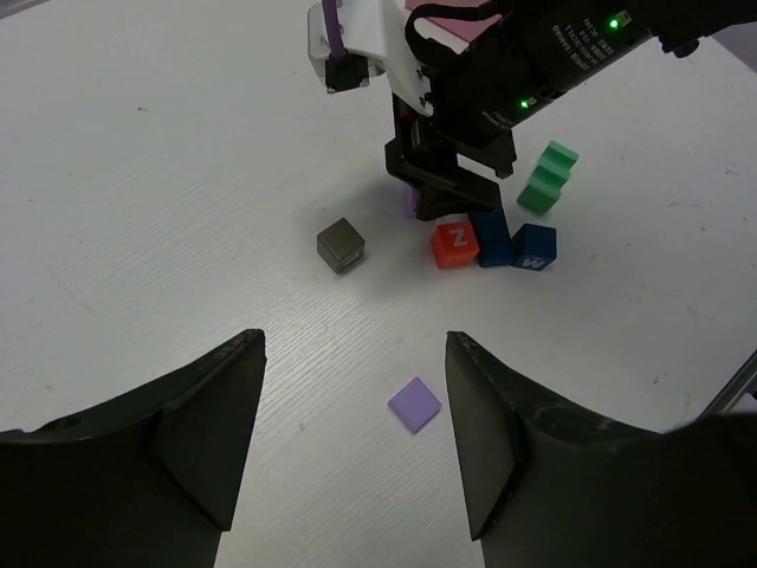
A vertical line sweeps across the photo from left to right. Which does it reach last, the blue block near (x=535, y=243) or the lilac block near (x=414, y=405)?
The blue block.
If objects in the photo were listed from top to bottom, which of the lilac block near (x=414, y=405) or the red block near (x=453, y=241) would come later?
The lilac block.
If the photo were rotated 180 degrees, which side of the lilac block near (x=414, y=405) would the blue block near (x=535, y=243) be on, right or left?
Left.
